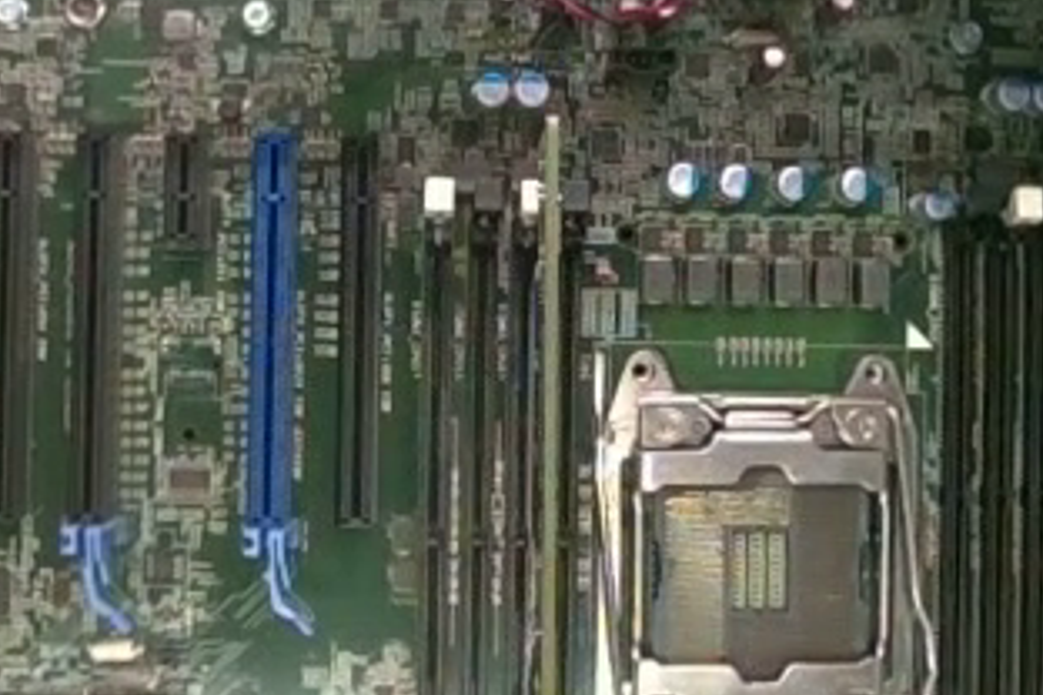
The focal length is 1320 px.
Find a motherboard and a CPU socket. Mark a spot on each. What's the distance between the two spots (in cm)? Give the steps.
Motherboard: pixel (339, 379), depth ≈ 31.0 cm
CPU socket: pixel (763, 623), depth ≈ 31.2 cm
Offset across the image ≈ 11.6 cm
Depth offset = 31.2 - 31.0 = 0.2 cm
Distance = sqrt(offset across the image^2 + depth offset^2) = sqrt(11.6^2 + 0.2^2) = 11.6 cm
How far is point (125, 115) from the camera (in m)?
0.312
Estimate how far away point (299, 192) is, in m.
0.313
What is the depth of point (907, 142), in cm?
31.9
